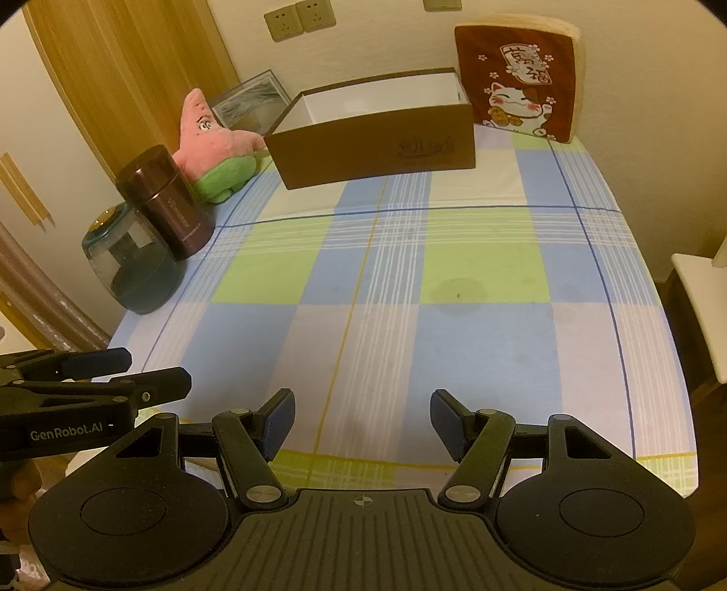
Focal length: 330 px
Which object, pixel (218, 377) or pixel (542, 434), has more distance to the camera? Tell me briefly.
Looking at pixel (218, 377) and pixel (542, 434), the one further back is pixel (218, 377).
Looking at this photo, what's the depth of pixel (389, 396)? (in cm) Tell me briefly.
Measured from the camera, pixel (389, 396) is 31.9 centimeters away.
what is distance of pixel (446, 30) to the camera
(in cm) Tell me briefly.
Seen from the camera, pixel (446, 30) lies at a depth of 56.5 centimeters.
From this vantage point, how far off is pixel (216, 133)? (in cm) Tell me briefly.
The range from the camera to pixel (216, 133) is 55.6 centimeters.
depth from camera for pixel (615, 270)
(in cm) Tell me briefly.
The camera is separated from pixel (615, 270) by 33.6 centimeters.
